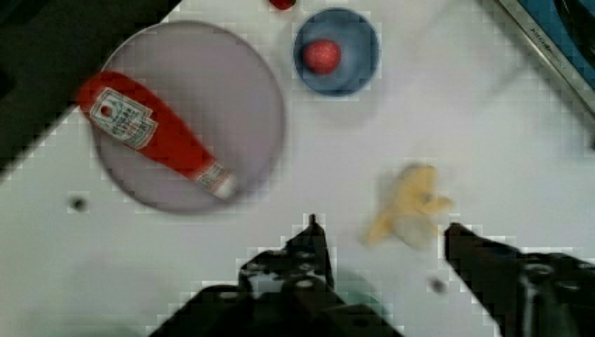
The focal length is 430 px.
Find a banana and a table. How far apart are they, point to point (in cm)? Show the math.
Banana: pixel (410, 207), depth ≈ 59.2 cm
Table: pixel (491, 127), depth ≈ 59.4 cm
Difference across the image ≈ 15.6 cm
Depth difference = 59.4 − 59.2 = 0.2 cm
Distance = √(difference across the image² + depth difference²) = √(15.6² + 0.2²) = 15.6 cm
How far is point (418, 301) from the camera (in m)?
0.592
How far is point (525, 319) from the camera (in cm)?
12.1
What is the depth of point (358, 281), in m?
0.591
